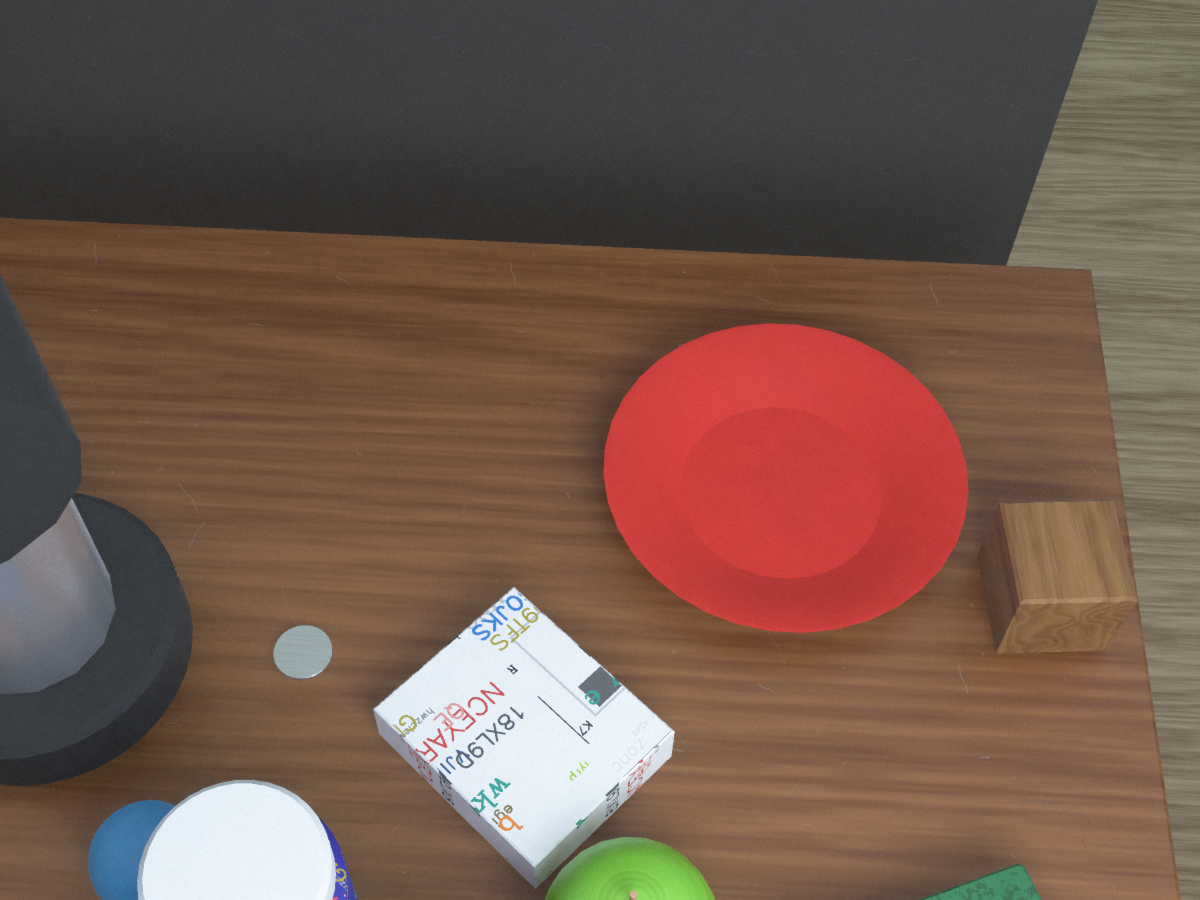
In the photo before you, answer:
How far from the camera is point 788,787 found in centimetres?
66.0

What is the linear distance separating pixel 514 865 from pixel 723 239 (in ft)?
1.65

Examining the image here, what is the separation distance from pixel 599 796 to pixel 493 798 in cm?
4.0

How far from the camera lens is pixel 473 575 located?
2.328 ft

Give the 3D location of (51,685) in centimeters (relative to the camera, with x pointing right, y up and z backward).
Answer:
(-21.2, -9.1, -64.1)

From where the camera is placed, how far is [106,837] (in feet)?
1.98

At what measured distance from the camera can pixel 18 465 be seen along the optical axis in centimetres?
50.9

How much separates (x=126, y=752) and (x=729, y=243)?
1.712ft

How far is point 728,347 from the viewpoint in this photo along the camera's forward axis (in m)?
0.75

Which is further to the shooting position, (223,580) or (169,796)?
(223,580)

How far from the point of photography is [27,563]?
57.8cm

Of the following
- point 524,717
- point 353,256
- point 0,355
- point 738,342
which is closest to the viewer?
point 0,355

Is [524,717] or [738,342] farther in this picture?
[738,342]

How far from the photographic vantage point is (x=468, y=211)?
3.348ft

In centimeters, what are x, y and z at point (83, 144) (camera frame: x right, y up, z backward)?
(-30.8, 18.2, -98.7)

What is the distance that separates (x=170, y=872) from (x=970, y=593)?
358mm

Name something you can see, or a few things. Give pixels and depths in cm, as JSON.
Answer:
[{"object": "coin", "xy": [303, 652], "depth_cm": 68.7}, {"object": "block", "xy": [1055, 576], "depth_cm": 66.0}]

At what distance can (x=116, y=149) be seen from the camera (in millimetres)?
989
